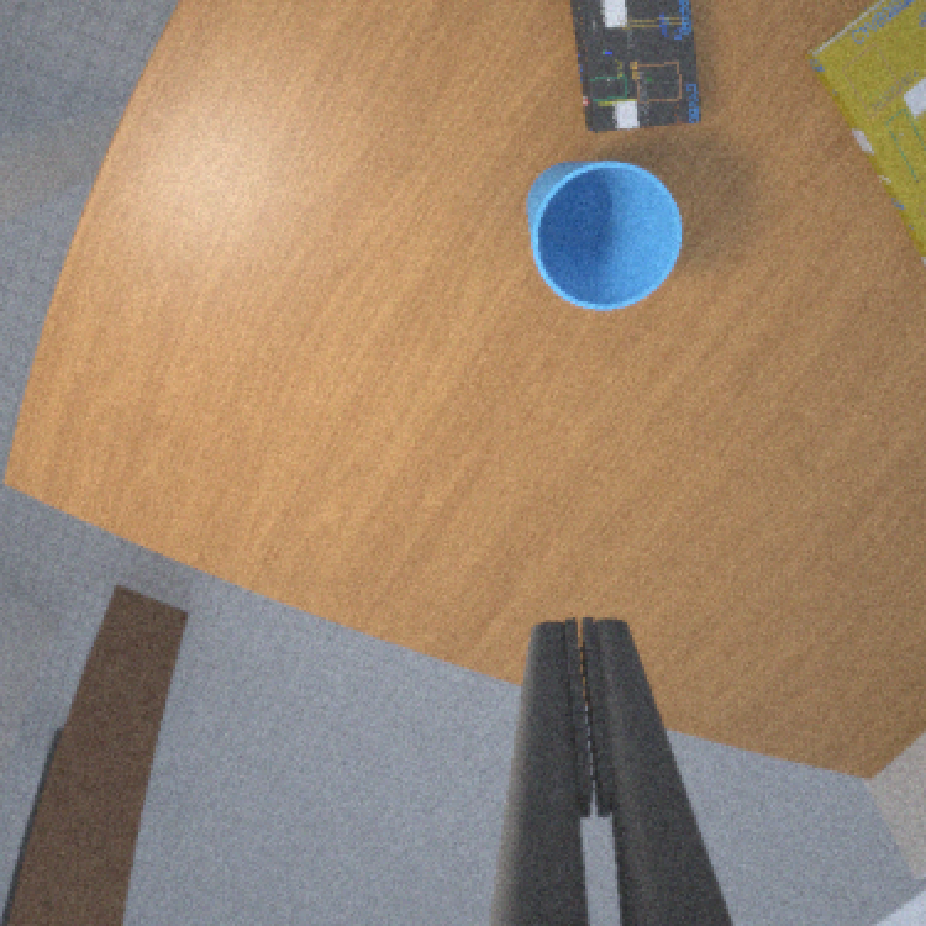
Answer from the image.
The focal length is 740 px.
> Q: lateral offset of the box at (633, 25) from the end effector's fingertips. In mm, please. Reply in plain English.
The TCP must translate sideways to align with the box at (633, 25), by 64 mm to the right.
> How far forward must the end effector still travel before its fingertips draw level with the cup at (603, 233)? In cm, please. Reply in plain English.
Moving straight along its axis, the tool tip reaches the level of the cup at (603, 233) after 37.4 cm.
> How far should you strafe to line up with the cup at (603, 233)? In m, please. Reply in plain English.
The lateral move that lines the hand up with the cup at (603, 233) is 0.051 m to the right.
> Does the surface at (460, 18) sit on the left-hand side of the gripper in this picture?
yes
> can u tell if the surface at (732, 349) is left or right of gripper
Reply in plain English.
The surface at (732, 349) is positioned to the gripper's right.
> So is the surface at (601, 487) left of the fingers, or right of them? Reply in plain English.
From the hand's current position, the surface at (601, 487) is to the right.
